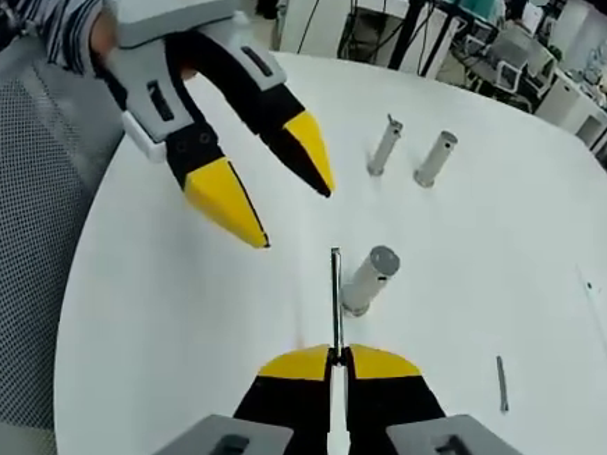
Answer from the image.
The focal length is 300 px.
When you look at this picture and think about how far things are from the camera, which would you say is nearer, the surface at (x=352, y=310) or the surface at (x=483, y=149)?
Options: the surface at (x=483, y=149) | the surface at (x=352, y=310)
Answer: the surface at (x=352, y=310)
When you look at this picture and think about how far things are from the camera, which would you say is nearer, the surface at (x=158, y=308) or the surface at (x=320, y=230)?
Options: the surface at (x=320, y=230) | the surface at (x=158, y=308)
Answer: the surface at (x=158, y=308)
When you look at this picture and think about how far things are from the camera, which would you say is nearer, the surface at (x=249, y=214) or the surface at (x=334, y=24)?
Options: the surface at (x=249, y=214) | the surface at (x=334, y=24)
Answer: the surface at (x=249, y=214)
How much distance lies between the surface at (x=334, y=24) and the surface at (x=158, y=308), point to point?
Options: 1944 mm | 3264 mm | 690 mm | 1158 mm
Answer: 1944 mm
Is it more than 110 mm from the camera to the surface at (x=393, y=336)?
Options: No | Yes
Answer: Yes
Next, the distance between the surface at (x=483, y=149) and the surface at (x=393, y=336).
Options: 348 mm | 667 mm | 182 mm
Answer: 348 mm
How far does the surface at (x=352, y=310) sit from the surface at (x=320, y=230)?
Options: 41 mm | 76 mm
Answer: 76 mm
